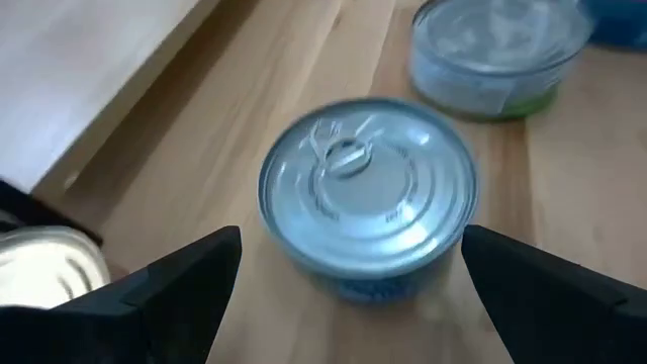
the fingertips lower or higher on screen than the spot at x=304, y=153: Lower.
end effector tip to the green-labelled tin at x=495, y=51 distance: 12.8 cm.
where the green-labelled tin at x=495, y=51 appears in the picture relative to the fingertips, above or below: Above.
